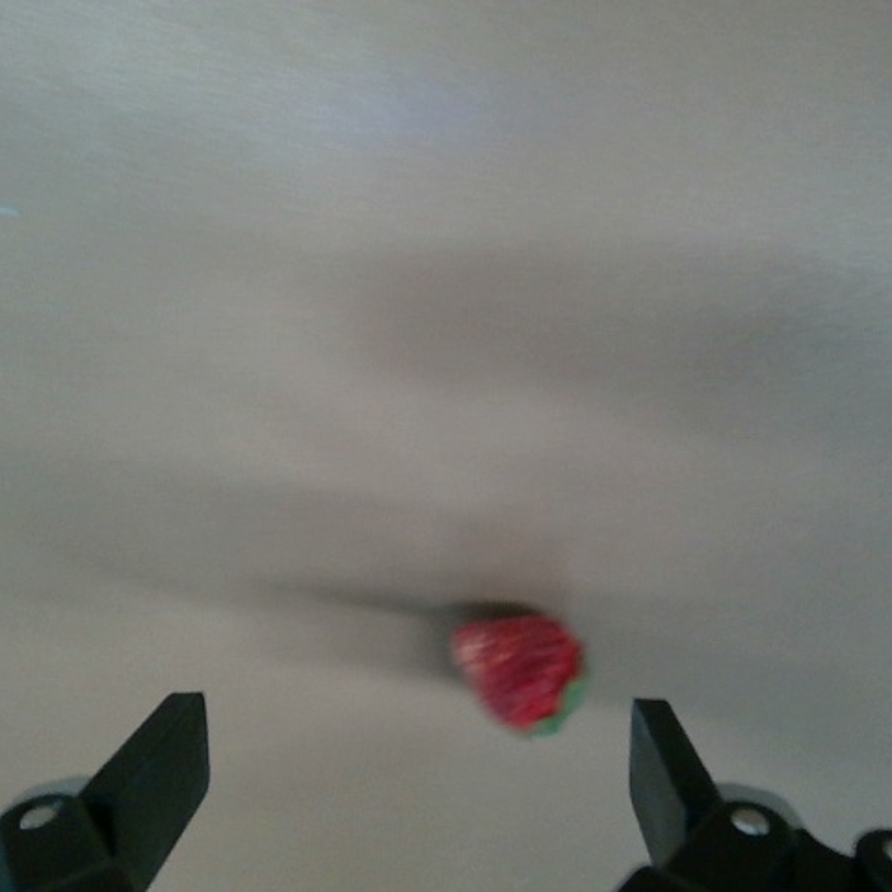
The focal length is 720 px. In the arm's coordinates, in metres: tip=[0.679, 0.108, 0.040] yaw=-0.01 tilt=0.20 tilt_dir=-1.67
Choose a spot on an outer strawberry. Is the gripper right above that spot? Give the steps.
Outer strawberry: at (519, 660)
Where the gripper would land: (435, 613)
Error right in the image ≈ 0.023 m
Error up in the image ≈ -0.004 m
Image right, in the arm's axes = (cos(yaw), sin(yaw)) = (cos(-0.01), sin(-0.01)) = (1.000, -0.010)
Image up, in the arm's axes = (-sin(yaw), cos(yaw)) = (0.010, 1.000)
Move = error right × image right + error up × image up = 0.023 × (1.000, -0.010) + (-0.004) × (0.010, 1.000) = (0.023, -0.004) m
New position = tip + move = (0.679, 0.108) + (0.023, -0.004) = (0.702, 0.104) m
Length of the move = √(0.023² + (-0.004)²) = 0.023 m
Lined up (within 0.02 m)? 0.023 ≥ 0.02, so no
